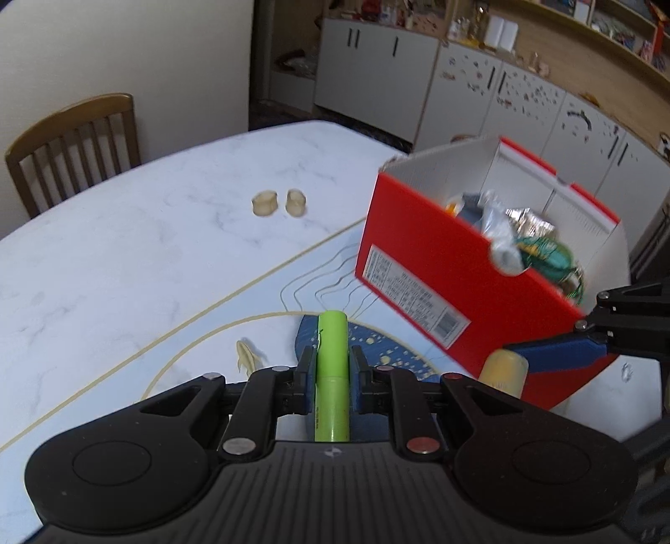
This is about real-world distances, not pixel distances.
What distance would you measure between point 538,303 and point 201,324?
24.2 centimetres

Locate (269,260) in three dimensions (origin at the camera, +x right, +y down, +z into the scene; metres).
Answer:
(-0.059, -0.017, 0.291)

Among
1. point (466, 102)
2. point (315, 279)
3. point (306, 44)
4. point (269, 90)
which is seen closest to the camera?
point (315, 279)

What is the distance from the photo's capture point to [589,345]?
0.107 meters

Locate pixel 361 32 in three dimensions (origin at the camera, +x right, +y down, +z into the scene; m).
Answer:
(0.208, -1.777, 1.750)

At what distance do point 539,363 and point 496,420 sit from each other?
89 mm

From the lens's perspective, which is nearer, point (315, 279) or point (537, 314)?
point (537, 314)

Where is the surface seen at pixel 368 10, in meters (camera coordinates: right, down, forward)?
(0.293, -2.155, 1.823)

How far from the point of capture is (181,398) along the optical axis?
0.263ft

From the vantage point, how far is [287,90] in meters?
2.518

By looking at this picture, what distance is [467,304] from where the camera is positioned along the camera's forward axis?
206mm

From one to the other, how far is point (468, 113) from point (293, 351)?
1.962 m

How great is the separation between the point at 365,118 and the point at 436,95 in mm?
631

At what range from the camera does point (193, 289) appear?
255 millimetres

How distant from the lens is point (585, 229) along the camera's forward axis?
317 mm

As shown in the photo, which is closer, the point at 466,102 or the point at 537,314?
the point at 537,314

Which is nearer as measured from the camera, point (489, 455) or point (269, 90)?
point (489, 455)

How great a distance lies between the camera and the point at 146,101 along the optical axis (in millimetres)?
813

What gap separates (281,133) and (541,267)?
0.451m

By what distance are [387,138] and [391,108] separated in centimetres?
26.1

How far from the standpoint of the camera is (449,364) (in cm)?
23.8

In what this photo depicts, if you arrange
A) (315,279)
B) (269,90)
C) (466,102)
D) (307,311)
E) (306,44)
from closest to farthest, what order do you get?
(307,311) → (315,279) → (466,102) → (306,44) → (269,90)

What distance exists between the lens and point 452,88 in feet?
5.236
